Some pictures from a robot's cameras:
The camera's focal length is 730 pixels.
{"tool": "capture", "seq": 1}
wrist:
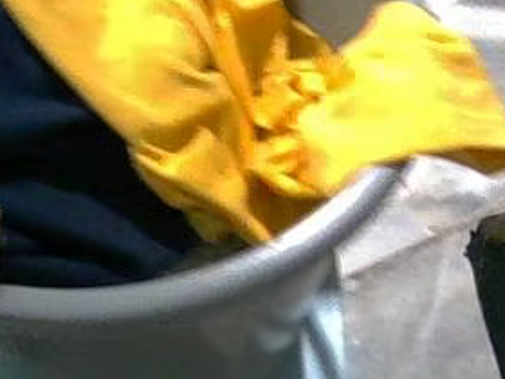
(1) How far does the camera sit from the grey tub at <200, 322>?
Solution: 11.3 in.
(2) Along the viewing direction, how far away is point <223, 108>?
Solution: 14.0 in.
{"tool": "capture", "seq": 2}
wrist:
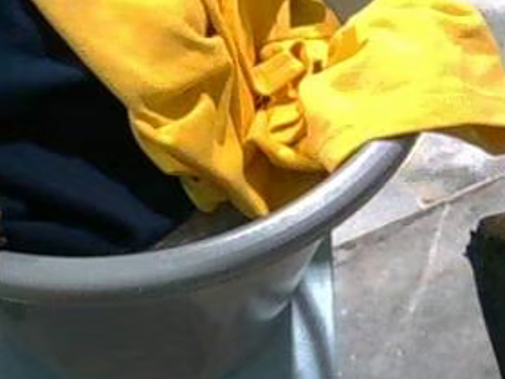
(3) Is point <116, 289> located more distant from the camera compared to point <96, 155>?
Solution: No.
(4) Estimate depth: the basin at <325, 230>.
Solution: 11.5 in.
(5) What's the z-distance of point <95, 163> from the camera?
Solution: 12.1 in.
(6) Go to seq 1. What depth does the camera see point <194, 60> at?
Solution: 13.7 in.
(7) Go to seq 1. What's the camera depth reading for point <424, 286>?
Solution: 36.8 in.
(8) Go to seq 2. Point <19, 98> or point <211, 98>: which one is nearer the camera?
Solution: Point <19, 98>.
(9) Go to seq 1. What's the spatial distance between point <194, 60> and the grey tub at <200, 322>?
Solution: 5.1 in.
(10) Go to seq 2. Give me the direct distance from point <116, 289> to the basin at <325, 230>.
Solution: 3.3 in.
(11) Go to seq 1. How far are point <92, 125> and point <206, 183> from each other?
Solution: 2.3 in.
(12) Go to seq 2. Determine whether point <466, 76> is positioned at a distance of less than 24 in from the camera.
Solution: Yes.
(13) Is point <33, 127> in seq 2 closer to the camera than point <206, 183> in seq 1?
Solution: Yes.
